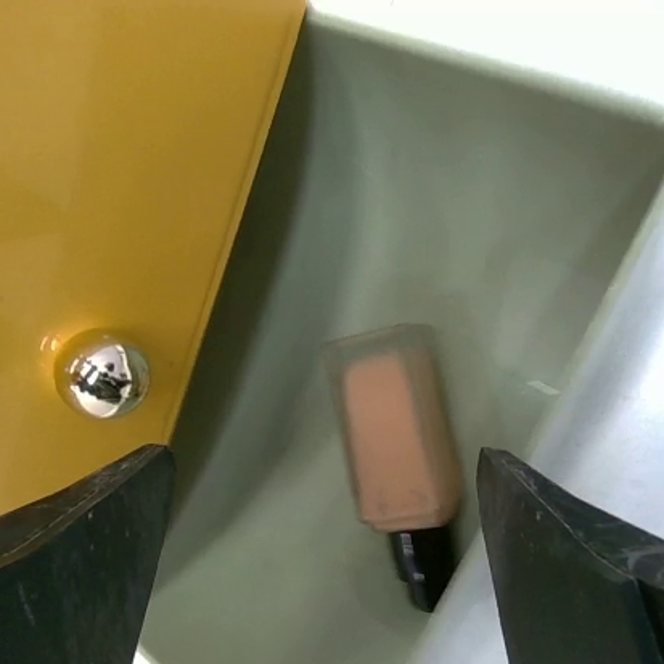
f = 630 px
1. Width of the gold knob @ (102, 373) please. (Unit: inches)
0.9 in
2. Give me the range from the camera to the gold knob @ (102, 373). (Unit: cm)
Approximately 15.4 cm.
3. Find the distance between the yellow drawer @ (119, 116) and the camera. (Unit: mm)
It's roughly 139 mm from the lens.
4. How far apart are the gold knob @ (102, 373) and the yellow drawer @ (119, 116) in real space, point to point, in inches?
Estimated: 2.3 in.
